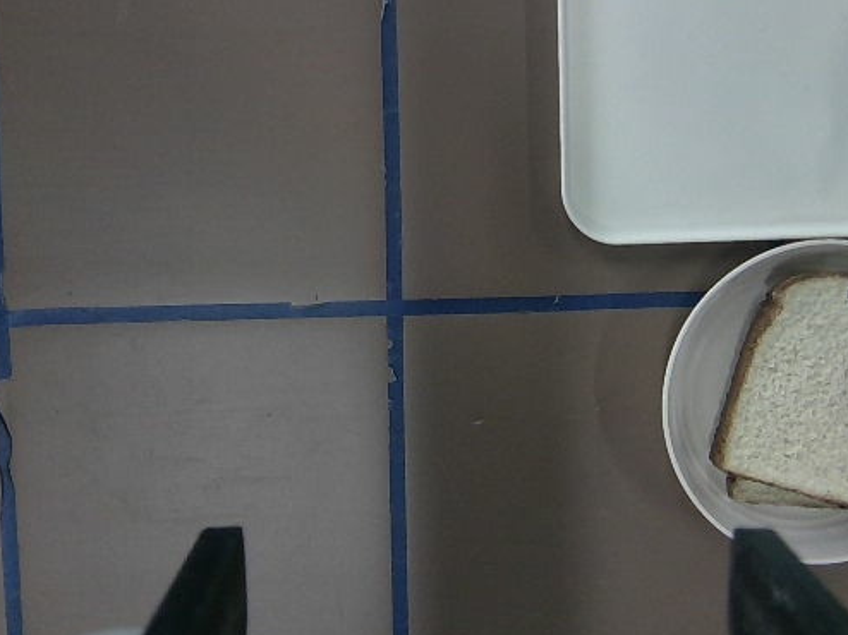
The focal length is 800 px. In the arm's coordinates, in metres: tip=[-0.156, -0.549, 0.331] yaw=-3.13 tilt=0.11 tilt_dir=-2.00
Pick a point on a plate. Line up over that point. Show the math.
Plate: pixel (824, 534)
Going straight down, the gripper lands at: (419, 349)
Offset right in the picture ~ 0.252 m
Offset up in the picture ~ -0.123 m
Picture right, in the arm's axes = (cos(yaw), sin(yaw)) = (cos(-3.13), sin(-3.13)) = (-1.000, -0.012)
Picture up, in the arm's axes = (-sin(yaw), cos(yaw)) = (0.012, -1.000)
Move = offset right * picture right + offset up * picture up = 0.252 * (-1.000, -0.012) + (-0.123) * (0.012, -1.000) = (-0.253, 0.120) m
Goal = tip + move = (-0.156, -0.549) + (-0.253, 0.120) = (-0.409, -0.429) m
Length of the move = sqrt((-0.253)**2 + 0.120**2) = 0.280 m
Already lined up (within 0.02 m)? 0.280 >= 0.02, so no
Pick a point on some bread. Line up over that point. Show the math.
Bread: pixel (833, 378)
Going straight down, the gripper lands at: (419, 349)
Offset right in the picture ~ 0.244 m
Offset up in the picture ~ -0.020 m
Picture right, in the arm's axes = (cos(yaw), sin(yaw)) = (cos(-3.13), sin(-3.13)) = (-1.000, -0.012)
Picture up, in the arm's axes = (-sin(yaw), cos(yaw)) = (0.012, -1.000)
Move = offset right * picture right + offset up * picture up = 0.244 * (-1.000, -0.012) + (-0.020) * (0.012, -1.000) = (-0.244, 0.017) m
Goal = tip + move = (-0.156, -0.549) + (-0.244, 0.017) = (-0.400, -0.532) m
Length of the move = sqrt((-0.244)**2 + 0.017**2) = 0.245 m
Already lined up (within 0.02 m)? 0.245 >= 0.02, so no
